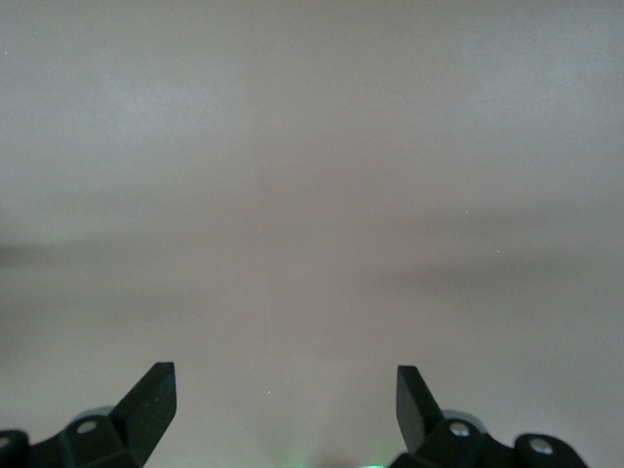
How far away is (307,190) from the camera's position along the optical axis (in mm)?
545

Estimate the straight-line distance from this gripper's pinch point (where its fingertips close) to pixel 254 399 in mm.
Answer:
516

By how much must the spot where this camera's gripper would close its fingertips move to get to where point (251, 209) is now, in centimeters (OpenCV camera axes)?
(-8.2, -9.8, 38.9)

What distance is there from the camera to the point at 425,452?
0.319 feet

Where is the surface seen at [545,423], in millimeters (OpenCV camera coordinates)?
(386, 315, 625)

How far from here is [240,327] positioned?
0.596m

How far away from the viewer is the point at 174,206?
0.554 metres

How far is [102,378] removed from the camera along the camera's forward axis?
62.1 centimetres

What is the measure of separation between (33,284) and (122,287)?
141mm

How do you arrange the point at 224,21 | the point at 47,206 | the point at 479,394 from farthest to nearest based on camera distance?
the point at 479,394, the point at 47,206, the point at 224,21

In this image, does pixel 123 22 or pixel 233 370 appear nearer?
pixel 123 22

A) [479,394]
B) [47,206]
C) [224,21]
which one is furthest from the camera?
[479,394]

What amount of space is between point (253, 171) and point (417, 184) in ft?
0.773

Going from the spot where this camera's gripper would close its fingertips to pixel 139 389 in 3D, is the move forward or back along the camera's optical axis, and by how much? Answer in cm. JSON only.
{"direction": "back", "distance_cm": 3.9}

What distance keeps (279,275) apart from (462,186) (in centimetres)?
29.9

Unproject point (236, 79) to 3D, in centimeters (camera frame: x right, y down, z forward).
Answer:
(-10.6, -21.3, 51.2)

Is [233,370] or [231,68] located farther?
[233,370]

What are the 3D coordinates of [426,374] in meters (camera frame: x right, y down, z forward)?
(0.182, 0.226, 0.609)

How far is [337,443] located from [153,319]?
373 millimetres

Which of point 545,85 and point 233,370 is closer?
point 545,85

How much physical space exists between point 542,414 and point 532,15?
0.609 metres

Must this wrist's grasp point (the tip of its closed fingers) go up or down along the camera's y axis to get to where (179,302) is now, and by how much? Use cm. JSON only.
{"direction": "down", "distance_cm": 4.5}

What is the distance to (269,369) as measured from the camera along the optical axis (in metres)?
0.612

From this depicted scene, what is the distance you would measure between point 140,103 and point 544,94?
556 mm

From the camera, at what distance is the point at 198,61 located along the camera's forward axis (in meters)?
0.508

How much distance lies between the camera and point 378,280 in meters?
0.575

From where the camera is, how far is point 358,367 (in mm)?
609
